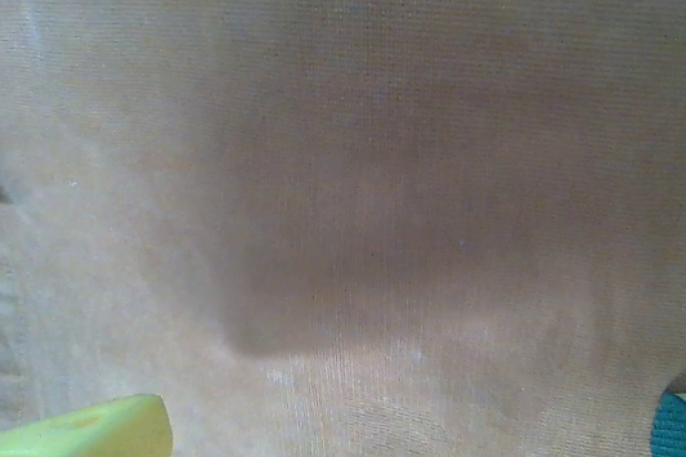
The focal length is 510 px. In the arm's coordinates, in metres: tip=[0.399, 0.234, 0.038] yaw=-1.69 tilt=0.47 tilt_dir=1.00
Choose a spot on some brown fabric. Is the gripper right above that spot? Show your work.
Brown fabric: at (409, 223)
Where the gripper would land: (438, 388)
Gap right in the picture ≈ -0.006 m
Gap up in the picture ≈ 0.035 m
Picture right, in the arm's axes = (cos(yaw), sin(yaw)) = (cos(-1.69), sin(-1.69)) = (-0.119, -0.993)
Picture up, in the arm's axes = (-sin(yaw), cos(yaw)) = (0.993, -0.119)
Move = gap right × picture right + gap up × picture up = -0.006 × (-0.119, -0.993) + 0.035 × (0.993, -0.119) = (0.035, 0.002) m
New position = tip + move = (0.399, 0.234) + (0.035, 0.002) = (0.434, 0.236) m
Length of the move = √(0.035² + 0.002²) = 0.035 m
Lined up (within 0.02 m)? 0.035 ≥ 0.02, so no
